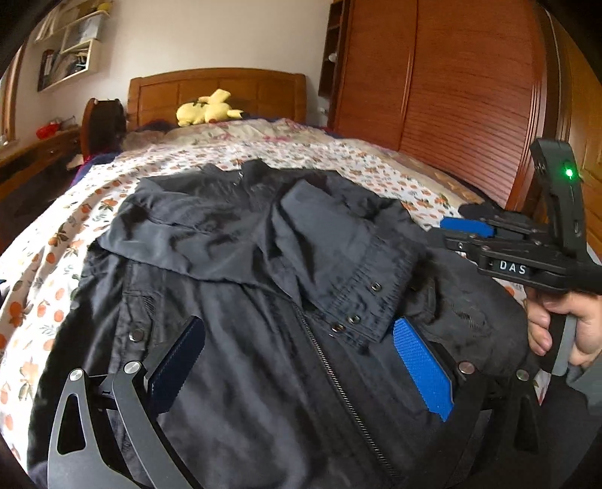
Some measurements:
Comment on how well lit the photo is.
The room is evenly and adequately lit, so the jacket and bed are clearly visible.
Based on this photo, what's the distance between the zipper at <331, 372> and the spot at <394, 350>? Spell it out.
five centimetres
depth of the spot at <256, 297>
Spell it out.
twenty-two centimetres
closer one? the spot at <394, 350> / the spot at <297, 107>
the spot at <394, 350>
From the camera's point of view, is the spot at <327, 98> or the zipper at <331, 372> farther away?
the spot at <327, 98>
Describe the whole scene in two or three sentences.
A dark jacket lies on a bed with a patterned sheet, one sleeve folded across its front, and a yellow plush toy sits near the wooden headboard. Black gripper jaws with a blue pad reach in from the bottom, while a hand on the right holds another black gripper device with a green light. Wooden furniture and wall shelves stand around the bed.
